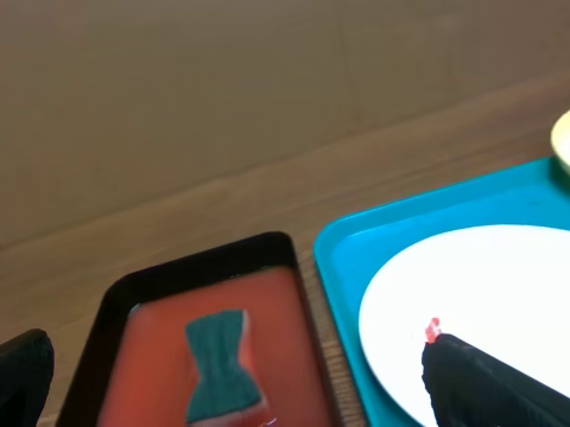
Where's the tray @ (530, 195) relative to the claw, left or right?

right

hmm, the white plate @ (514, 282)... left of my hand or right?

right

After going 20 inches forward, am I still short of the tray @ (530, 195)?

nope

What advance is still needed to bring the fingertips level with the white plate @ (514, 282)?

6.0 inches

